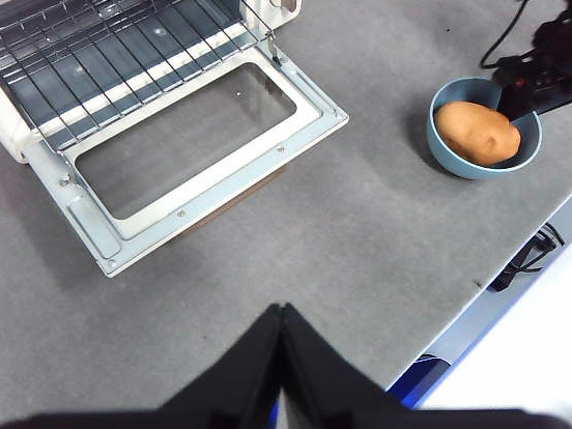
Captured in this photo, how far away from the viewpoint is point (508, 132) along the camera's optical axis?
49.4 centimetres

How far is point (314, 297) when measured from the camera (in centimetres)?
46.5

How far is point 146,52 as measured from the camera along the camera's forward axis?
20.31 inches

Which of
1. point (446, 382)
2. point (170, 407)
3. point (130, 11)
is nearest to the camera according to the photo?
point (170, 407)

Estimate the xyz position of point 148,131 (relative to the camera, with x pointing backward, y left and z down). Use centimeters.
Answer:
(-52.9, 15.4, -9.4)

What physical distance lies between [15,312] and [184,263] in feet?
0.524

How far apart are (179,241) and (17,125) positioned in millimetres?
182

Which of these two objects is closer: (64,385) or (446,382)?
(64,385)

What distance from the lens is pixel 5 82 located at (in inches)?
18.58

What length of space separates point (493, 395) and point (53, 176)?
465mm

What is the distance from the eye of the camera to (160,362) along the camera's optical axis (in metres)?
0.427

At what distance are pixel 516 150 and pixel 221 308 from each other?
34.9 cm

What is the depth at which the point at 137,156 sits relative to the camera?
0.515m

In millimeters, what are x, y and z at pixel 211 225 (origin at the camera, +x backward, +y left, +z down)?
(-488, 77, 11)

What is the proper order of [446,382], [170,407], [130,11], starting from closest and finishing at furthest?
[170,407] < [446,382] < [130,11]

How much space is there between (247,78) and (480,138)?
0.274 meters

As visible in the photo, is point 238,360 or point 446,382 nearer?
point 238,360

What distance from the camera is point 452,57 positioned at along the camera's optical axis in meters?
0.613

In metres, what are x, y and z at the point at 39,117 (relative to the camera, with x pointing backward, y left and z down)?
(-0.459, 0.239, -0.094)

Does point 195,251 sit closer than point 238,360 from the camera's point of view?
No

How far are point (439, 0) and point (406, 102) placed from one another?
18.5cm

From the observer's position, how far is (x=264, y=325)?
11.3 centimetres

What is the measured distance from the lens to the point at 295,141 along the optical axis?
485 millimetres
